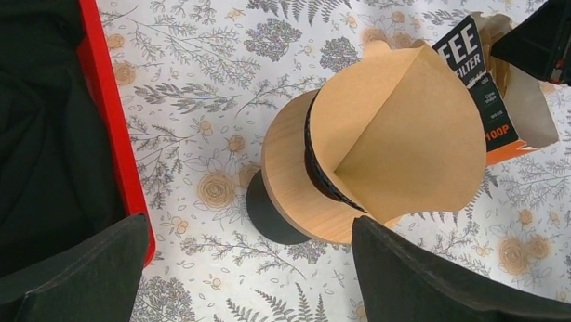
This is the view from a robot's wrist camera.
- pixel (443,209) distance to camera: 8.8 in
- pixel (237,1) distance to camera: 19.1 in
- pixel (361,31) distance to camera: 20.8 in
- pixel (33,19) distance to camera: 13.8 in
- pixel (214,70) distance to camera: 17.7 in
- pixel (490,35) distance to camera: 16.7 in
